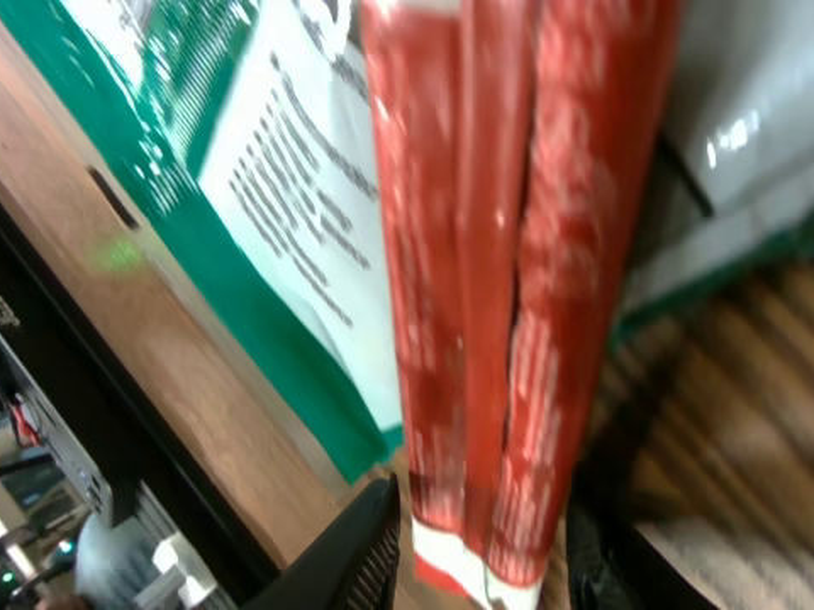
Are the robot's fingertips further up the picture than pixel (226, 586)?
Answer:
yes
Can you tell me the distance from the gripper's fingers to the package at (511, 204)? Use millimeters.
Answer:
61 mm
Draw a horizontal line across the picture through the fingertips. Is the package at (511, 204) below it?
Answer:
no
